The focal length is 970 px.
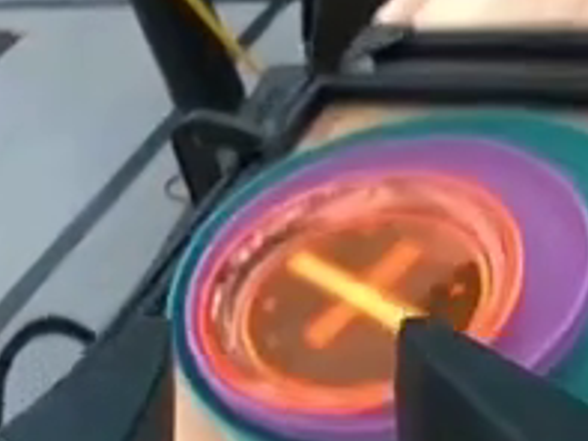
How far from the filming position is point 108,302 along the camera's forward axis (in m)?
2.066

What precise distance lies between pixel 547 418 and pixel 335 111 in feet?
1.953

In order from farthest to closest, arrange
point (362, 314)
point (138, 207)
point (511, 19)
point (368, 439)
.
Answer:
point (138, 207), point (511, 19), point (362, 314), point (368, 439)

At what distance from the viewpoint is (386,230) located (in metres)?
0.494

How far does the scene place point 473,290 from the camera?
0.445m

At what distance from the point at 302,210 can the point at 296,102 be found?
0.162 m

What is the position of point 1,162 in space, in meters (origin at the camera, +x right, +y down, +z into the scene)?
(-0.834, -0.166, 2.679)

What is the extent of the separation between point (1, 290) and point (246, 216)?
180.8 centimetres

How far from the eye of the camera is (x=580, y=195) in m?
0.480

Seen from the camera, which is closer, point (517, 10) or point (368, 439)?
point (368, 439)

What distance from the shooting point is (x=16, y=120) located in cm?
285.6

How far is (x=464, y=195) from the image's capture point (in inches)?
19.36

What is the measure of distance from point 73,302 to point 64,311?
3.2 centimetres

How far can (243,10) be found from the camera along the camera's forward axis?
9.902ft

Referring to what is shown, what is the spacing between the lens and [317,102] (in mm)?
672

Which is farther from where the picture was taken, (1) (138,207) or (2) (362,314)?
(1) (138,207)

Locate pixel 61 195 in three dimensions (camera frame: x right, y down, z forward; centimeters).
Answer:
(-60.8, -6.6, 246.4)

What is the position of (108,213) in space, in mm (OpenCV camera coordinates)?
(-458, -19, 2340)

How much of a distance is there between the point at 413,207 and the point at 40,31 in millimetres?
3079

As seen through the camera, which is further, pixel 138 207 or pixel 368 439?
pixel 138 207

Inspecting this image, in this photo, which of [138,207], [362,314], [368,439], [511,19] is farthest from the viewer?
[138,207]

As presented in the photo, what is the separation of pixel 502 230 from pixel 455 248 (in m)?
0.023

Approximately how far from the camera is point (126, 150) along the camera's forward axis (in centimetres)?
255.1
